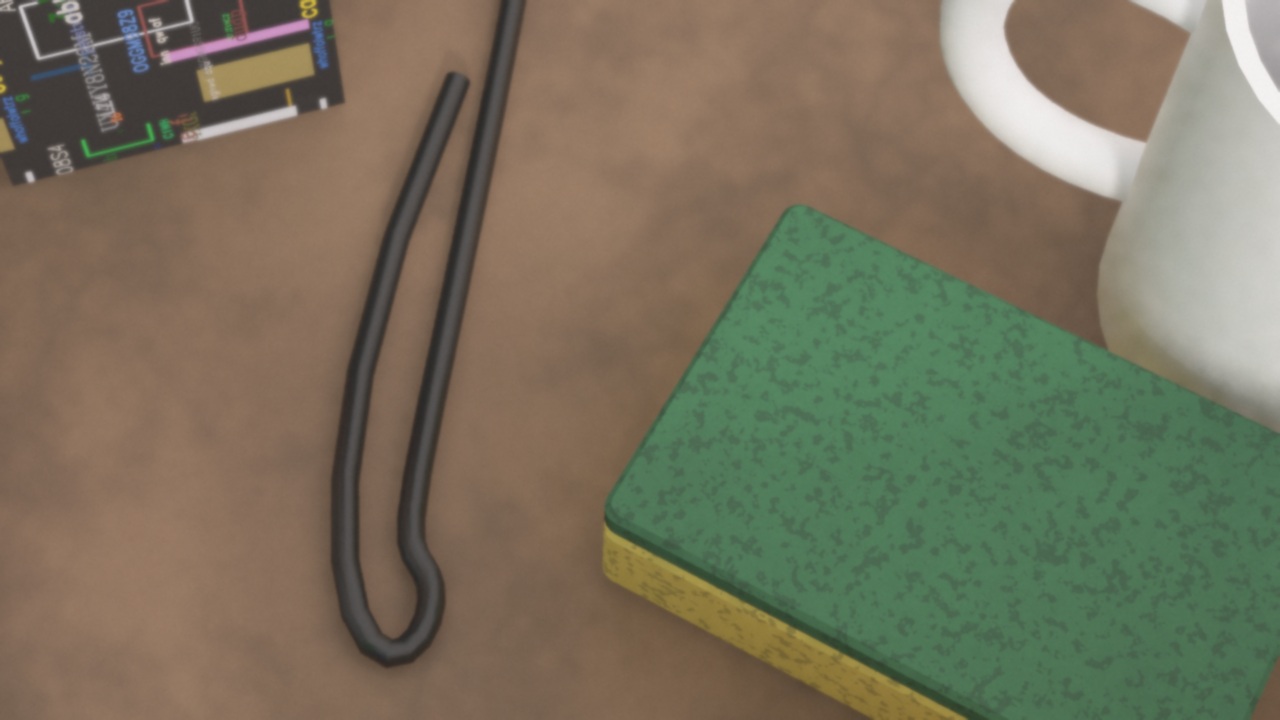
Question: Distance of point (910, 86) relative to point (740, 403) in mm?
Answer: 85

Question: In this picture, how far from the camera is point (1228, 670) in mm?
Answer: 329

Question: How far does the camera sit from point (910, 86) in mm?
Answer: 403

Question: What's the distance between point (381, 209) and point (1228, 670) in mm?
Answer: 156

